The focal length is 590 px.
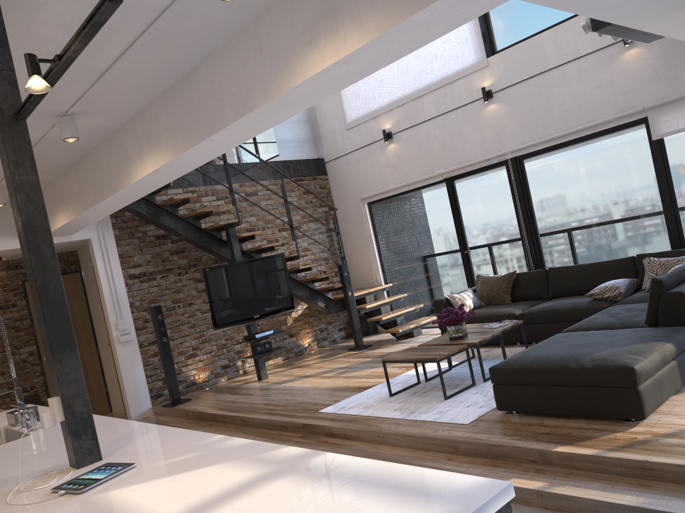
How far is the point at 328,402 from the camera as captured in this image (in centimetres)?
554

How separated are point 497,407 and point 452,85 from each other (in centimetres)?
489

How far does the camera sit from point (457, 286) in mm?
8256

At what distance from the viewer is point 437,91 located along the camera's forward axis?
25.8 feet

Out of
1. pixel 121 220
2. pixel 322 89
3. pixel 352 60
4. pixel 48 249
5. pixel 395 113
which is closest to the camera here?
pixel 48 249

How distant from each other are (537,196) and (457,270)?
1575mm

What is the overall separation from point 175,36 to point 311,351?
6.30m

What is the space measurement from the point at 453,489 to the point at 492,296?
570 centimetres

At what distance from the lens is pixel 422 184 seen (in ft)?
27.2

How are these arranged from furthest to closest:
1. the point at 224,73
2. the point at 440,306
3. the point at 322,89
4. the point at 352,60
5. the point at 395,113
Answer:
the point at 395,113, the point at 440,306, the point at 224,73, the point at 322,89, the point at 352,60

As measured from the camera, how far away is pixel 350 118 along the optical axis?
358 inches

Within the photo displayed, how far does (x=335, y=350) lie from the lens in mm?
8584

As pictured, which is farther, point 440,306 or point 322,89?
point 440,306

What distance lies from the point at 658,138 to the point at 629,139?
334mm

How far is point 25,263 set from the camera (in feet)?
7.84

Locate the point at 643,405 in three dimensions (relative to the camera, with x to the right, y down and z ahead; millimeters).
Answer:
(1712, 794, 3370)

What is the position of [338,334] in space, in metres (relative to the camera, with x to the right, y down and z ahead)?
(-0.06, 1.09, 9.41)

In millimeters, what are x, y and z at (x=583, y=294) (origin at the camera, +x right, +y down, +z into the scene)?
(2554, 304, 6283)

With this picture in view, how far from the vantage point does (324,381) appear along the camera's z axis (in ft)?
21.4

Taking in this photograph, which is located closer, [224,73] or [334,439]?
[224,73]

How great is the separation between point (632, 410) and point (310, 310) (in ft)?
20.0

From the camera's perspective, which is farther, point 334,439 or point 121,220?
point 121,220

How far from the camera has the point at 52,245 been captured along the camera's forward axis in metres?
2.39
